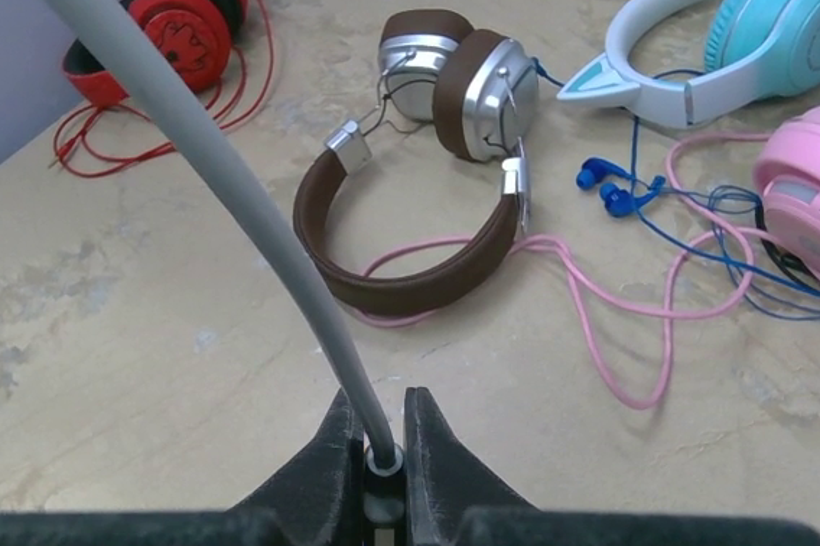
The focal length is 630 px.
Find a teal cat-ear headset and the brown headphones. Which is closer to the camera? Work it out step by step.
Teal cat-ear headset: pixel (791, 22), depth: about 35.0 cm
Brown headphones: pixel (459, 80), depth: about 38.8 cm
Comparison: 35.0 < 38.8
Closer: teal cat-ear headset
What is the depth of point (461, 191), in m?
0.430
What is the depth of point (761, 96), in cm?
37.7
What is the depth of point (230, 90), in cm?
55.5
